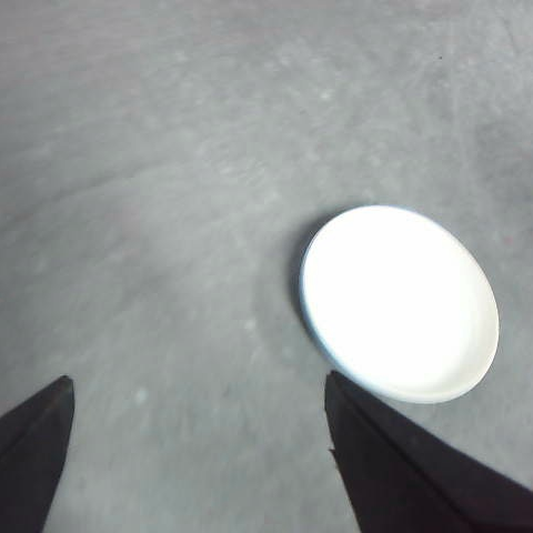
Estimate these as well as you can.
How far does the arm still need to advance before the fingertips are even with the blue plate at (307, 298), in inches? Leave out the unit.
13.5
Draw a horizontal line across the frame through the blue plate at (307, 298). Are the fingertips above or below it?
below
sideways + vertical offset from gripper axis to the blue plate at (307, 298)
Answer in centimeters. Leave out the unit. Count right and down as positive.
[10.1, 12.8]
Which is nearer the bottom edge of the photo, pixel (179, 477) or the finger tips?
pixel (179, 477)
